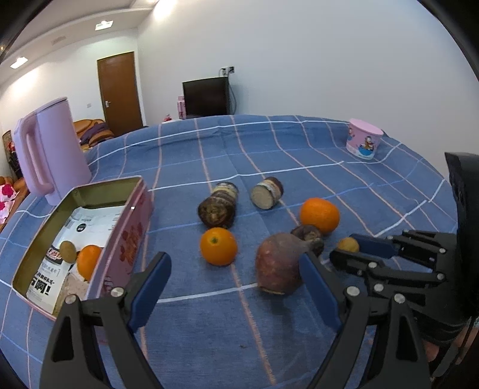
I'm about to grab the smaller orange at pixel (218, 247). How wide is it in centimetres? Just the number.
3.2

What's the distance between the dull brownish-green fruit at pixel (348, 243) and the blue checked cloth at pixel (213, 332) in centimetres? Just the number.
14.1

Distance of the dull brownish-green fruit at pixel (348, 243) from the lens in centimetres? Just the number.
14.5

Compute the norm of the vector from the TV at pixel (207, 97) to the smaller orange at pixel (218, 247). Use centimetres. Just the number.
184.0

